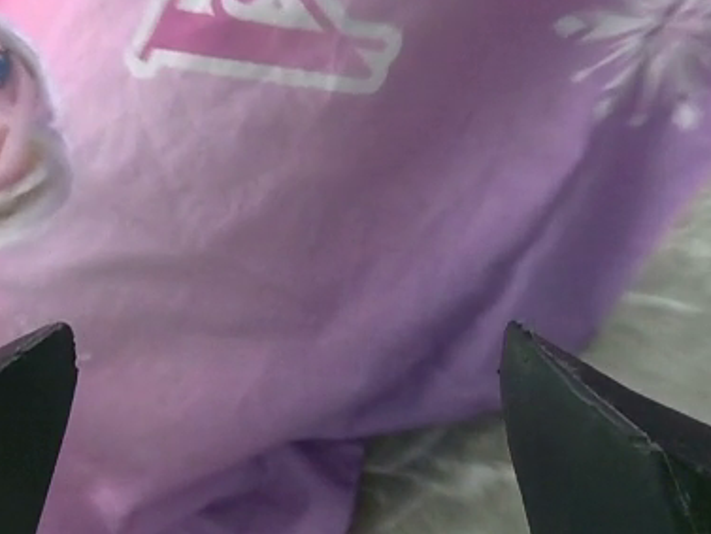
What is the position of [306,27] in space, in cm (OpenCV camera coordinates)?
(-1.5, -7.4, 22.6)

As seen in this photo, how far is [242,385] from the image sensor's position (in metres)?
0.28

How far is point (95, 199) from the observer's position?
25.0cm

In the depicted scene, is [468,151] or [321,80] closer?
[321,80]

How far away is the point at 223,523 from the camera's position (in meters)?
0.34

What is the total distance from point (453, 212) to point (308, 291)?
5.8 centimetres

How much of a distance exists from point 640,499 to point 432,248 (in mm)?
176

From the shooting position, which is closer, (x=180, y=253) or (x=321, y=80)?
(x=321, y=80)

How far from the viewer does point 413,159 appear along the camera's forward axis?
25.3 centimetres

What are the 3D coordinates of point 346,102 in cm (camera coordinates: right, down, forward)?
(-0.3, -5.3, 23.8)

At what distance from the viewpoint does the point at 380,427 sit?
30.4 cm

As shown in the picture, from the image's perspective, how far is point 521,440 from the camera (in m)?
0.14

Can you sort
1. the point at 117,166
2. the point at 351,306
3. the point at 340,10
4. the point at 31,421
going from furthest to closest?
the point at 351,306 → the point at 117,166 → the point at 340,10 → the point at 31,421

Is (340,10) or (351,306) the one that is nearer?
(340,10)

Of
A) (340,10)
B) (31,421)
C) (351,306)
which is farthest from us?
(351,306)

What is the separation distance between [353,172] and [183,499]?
163 millimetres

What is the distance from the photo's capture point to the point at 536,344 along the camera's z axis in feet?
0.44

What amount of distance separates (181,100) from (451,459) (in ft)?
0.60

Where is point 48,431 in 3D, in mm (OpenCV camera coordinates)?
(-56, 30, 132)

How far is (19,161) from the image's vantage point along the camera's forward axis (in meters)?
0.26

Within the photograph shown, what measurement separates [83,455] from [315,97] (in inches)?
6.75

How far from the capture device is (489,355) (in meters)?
0.27

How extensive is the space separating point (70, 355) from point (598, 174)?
0.601 feet
